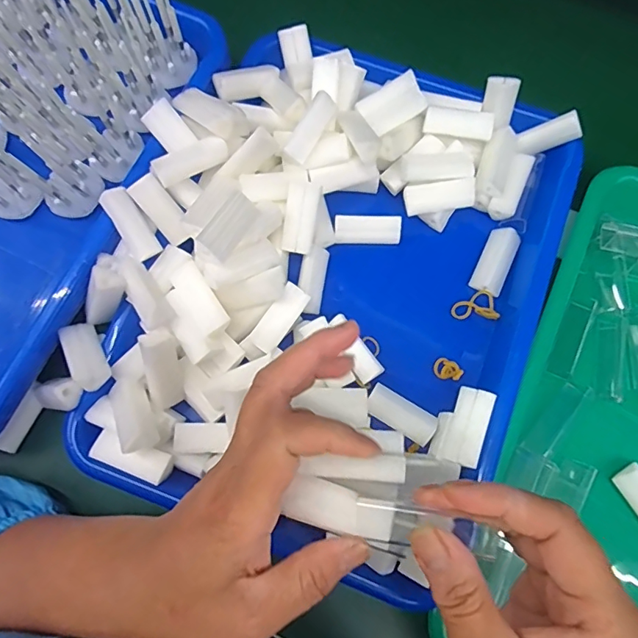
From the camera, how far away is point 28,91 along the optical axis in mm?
332

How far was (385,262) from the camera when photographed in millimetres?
343

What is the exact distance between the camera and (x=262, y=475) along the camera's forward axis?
17.8 centimetres

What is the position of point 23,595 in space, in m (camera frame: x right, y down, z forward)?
(-0.136, 0.127, 0.224)

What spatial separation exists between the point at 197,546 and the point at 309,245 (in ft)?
0.64

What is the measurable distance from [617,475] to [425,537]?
191 mm

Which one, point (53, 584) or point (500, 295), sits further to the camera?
point (500, 295)

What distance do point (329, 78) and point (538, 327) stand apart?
0.21 meters

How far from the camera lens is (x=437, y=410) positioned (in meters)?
0.31

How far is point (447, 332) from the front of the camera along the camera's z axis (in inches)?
12.97

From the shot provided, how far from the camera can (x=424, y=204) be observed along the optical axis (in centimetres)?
32.8

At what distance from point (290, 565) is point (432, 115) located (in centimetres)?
28.8

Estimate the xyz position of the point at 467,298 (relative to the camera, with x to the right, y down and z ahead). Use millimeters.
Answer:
(102, -14, 334)

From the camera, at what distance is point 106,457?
281 mm

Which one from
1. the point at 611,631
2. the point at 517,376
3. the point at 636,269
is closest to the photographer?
the point at 611,631

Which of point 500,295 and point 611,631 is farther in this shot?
point 500,295

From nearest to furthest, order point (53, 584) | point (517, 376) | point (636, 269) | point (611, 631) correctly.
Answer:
1. point (611, 631)
2. point (53, 584)
3. point (517, 376)
4. point (636, 269)

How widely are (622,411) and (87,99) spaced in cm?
42.0

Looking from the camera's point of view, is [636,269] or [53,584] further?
[636,269]

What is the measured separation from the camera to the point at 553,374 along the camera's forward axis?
32.1 centimetres

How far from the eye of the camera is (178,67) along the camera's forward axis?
0.35 metres

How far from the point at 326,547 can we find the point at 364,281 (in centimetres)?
18.9

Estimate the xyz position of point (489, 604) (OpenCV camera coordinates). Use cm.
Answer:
(6.0, 10.1, 17.3)
